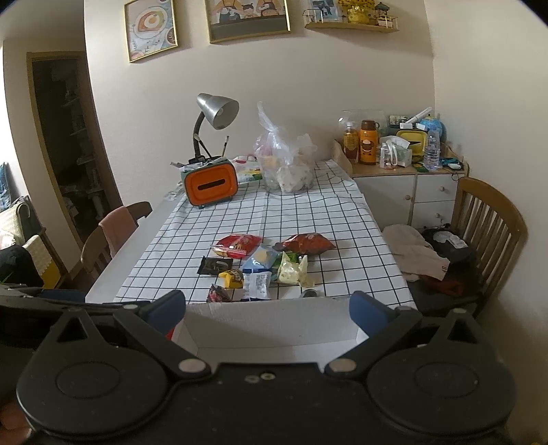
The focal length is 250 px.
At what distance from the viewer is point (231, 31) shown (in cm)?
91.7

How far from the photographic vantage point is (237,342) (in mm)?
395

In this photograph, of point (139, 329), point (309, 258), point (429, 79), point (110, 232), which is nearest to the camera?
point (139, 329)

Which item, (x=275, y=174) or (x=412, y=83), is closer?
(x=275, y=174)

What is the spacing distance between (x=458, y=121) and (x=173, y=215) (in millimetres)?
1346

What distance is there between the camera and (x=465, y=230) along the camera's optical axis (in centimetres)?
92.1

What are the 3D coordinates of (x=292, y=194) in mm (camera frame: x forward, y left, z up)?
(907, -85, 136)

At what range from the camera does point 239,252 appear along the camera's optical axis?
1.986 feet

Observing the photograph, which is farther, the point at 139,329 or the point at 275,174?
the point at 275,174

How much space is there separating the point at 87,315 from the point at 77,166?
3818mm

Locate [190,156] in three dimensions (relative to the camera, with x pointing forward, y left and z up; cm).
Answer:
(126.5, 41.2, 40.4)

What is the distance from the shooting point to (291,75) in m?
1.037

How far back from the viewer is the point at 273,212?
0.813 meters

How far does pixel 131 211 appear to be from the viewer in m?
1.005

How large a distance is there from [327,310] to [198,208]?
688 mm

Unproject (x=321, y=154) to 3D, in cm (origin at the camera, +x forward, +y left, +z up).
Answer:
(122.9, -26.5, 39.2)

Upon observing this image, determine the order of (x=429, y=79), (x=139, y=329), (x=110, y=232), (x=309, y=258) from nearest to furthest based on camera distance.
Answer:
1. (x=139, y=329)
2. (x=309, y=258)
3. (x=110, y=232)
4. (x=429, y=79)

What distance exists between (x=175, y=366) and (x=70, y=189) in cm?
399.4

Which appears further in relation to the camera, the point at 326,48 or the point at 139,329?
the point at 326,48

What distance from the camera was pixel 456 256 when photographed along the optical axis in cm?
85.0

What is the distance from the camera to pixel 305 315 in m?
0.361

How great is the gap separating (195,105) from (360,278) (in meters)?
1.108

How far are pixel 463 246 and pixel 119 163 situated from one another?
1.847m
